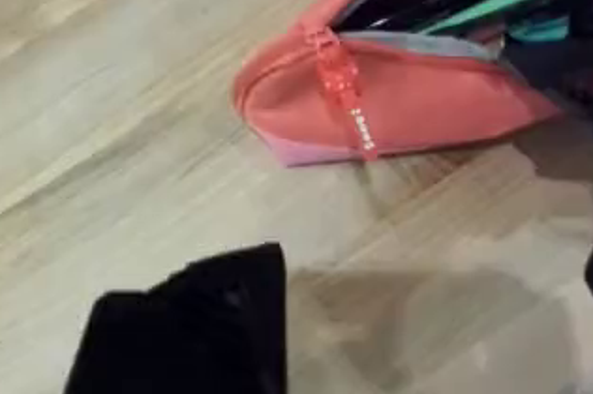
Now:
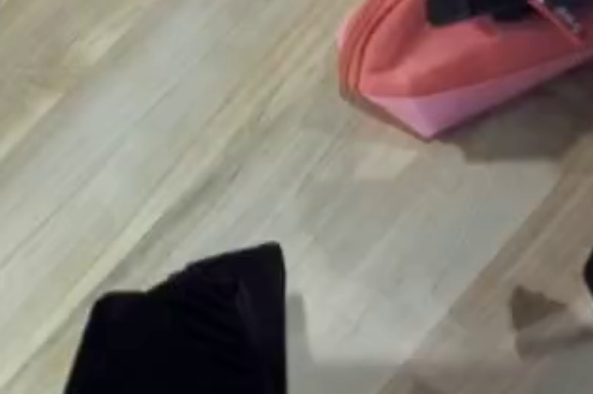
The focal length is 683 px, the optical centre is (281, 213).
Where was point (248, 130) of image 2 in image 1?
[159, 116]
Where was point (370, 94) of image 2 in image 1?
[251, 121]
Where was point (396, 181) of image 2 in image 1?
[256, 190]
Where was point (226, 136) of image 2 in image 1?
[140, 116]
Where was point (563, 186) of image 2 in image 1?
[374, 230]
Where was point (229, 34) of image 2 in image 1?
[167, 32]
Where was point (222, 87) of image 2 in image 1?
[149, 75]
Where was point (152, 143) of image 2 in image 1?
[83, 105]
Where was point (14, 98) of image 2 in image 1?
out of view
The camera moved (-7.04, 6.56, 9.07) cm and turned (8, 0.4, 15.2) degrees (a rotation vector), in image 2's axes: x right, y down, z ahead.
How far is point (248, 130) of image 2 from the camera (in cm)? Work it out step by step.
Match in image 1: (159, 116)
Lens distortion: small
Without the rotation = (159, 116) rotated by (-8, -0.4, -15.2) degrees = (146, 247)
Shift in y = 247 - 130 = 117 px
Pixels from centre = 247 - 213 = 34 px
Depth = (focal length * move down - pixels from centre * move ahead) / shift = (683 * 6.56 - 34 * 9.07) / 117 = (4480.48 - 308.38) / 117 = 4172.1 / 117 = 35.7 cm
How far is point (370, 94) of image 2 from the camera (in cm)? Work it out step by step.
Match in image 1: (251, 121)
Lens distortion: small
Without the rotation = (251, 121) rotated by (-8, -0.4, -15.2) degrees = (236, 227)
Shift in x = 236 - 370 = -134 px
Pixels from centre = 236 - 281 = -45 px
Depth = (focal length * move right - pixels from centre * move ahead) / shift = (683 * (-7.04) - (-45) * 9.07) / (-134) = (-4808.32 - (-408.15)) / (-134) = -4400.17 / (-134) = 32.8 cm
